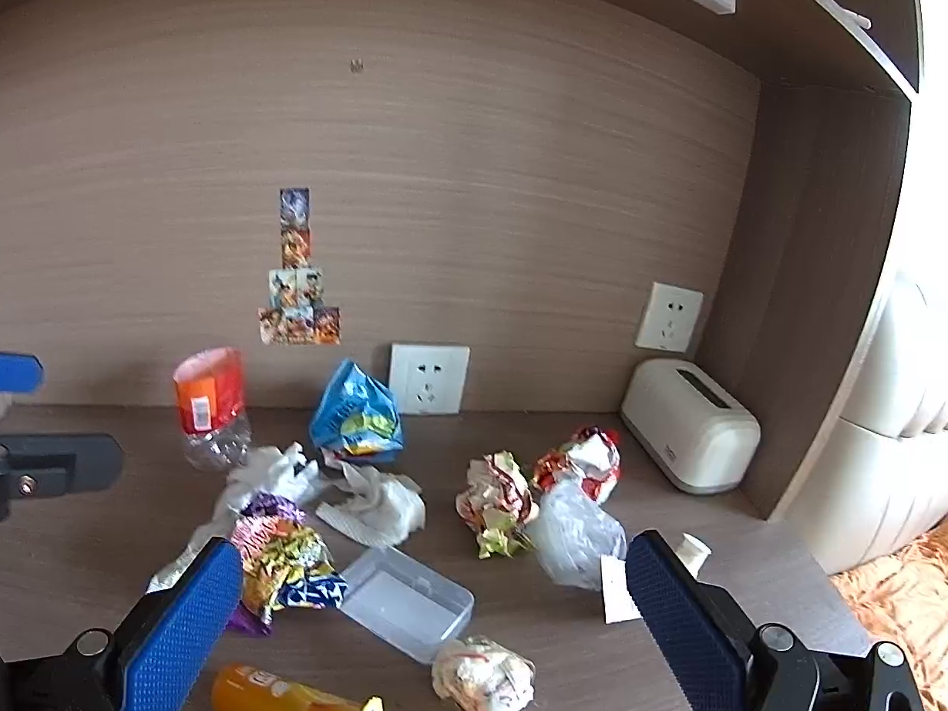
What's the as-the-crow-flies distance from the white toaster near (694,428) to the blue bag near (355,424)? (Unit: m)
0.350
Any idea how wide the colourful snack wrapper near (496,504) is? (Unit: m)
0.057
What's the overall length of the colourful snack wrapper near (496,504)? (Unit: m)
0.085
